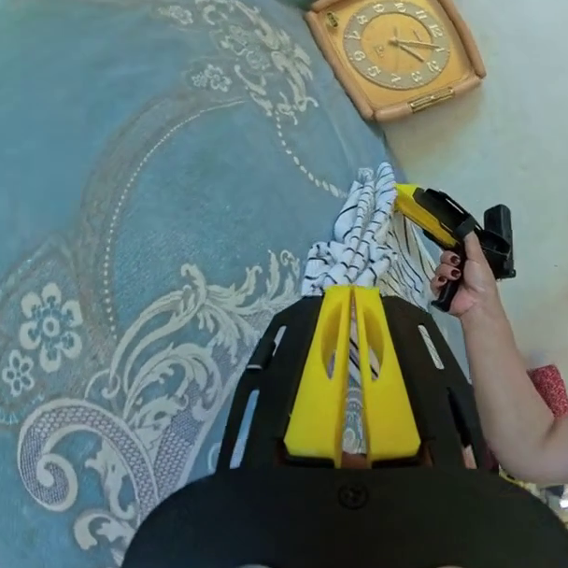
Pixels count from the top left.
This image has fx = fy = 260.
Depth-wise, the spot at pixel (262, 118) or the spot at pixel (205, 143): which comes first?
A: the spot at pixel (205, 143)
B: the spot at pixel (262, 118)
A: the spot at pixel (205, 143)
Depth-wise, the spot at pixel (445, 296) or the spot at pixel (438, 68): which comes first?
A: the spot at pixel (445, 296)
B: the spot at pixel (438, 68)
A: the spot at pixel (445, 296)
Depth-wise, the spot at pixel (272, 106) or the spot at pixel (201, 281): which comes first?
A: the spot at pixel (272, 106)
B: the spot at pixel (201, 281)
B: the spot at pixel (201, 281)
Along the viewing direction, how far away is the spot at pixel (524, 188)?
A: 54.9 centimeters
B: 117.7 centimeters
A: 54.9 centimeters
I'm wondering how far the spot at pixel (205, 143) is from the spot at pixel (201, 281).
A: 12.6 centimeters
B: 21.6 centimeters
A: 12.6 centimeters
